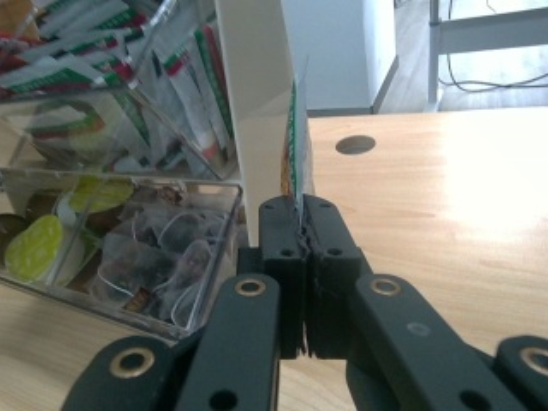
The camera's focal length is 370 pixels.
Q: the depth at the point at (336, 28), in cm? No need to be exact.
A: 171cm
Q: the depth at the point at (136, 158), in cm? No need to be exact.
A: 23cm
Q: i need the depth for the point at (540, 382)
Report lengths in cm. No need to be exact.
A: 5cm
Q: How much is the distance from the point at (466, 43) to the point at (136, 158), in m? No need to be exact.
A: 1.84m
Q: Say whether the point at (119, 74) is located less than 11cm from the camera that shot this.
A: no
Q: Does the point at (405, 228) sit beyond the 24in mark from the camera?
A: no
